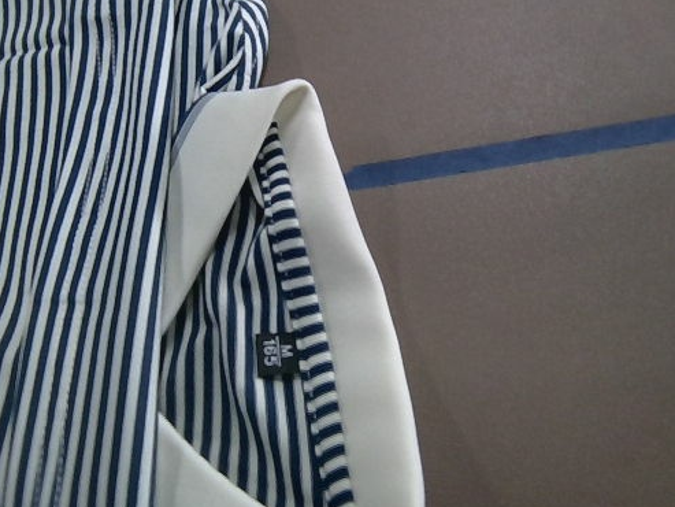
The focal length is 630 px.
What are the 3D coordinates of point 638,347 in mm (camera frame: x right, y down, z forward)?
(92, 29, 196)

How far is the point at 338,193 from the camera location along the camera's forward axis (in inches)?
8.32

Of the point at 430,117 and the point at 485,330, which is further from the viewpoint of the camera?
the point at 430,117

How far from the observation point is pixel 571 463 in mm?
185

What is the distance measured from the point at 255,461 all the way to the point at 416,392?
53 millimetres

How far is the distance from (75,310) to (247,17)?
0.435ft

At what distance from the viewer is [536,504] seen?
18.2 cm

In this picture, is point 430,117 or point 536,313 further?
point 430,117

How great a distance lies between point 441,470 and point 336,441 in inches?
1.29

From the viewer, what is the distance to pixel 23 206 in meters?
0.236

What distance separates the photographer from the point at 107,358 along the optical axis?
196mm

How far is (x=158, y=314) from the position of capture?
20.0 cm

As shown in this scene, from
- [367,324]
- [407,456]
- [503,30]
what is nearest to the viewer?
[407,456]

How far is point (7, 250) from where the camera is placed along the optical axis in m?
0.228

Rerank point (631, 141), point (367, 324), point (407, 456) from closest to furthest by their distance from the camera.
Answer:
point (407, 456)
point (367, 324)
point (631, 141)

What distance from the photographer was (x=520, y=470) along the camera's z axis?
18.6 centimetres

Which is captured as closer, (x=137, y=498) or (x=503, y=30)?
(x=137, y=498)

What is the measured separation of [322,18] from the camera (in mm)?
264

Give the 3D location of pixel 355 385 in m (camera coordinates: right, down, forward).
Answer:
(0.005, 0.040, 0.191)

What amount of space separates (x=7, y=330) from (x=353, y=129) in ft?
0.463

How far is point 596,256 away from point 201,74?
0.518 feet

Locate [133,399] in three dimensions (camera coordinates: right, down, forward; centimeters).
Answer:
(-6.1, 4.4, 18.9)

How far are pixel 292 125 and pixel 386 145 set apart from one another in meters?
0.037
